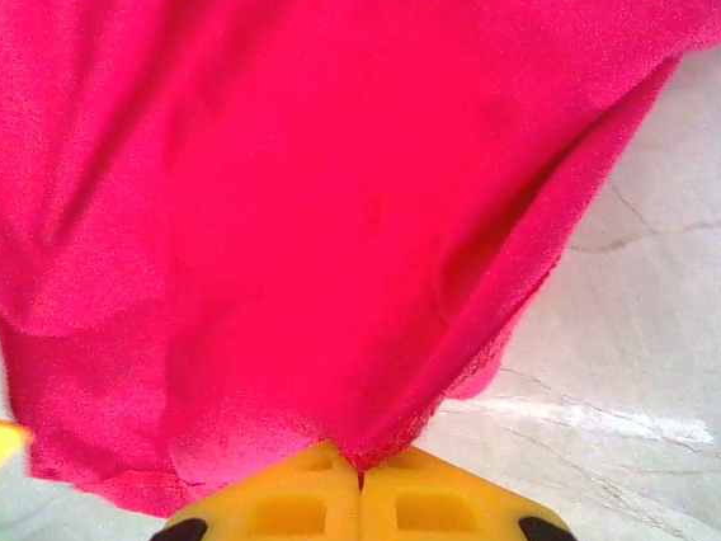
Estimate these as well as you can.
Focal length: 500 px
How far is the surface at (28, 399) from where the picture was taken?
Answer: 0.287 metres.
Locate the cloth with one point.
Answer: (307, 212)
